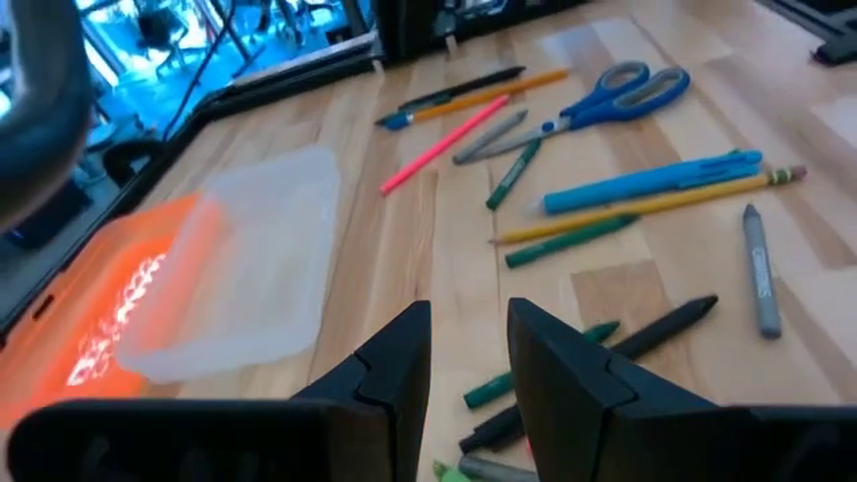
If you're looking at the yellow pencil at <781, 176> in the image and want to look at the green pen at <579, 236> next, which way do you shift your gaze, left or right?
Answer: left
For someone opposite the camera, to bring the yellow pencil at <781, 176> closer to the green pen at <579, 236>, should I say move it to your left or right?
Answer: right
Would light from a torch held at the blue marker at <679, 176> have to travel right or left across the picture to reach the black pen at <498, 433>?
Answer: left
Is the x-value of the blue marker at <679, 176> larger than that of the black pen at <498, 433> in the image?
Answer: yes
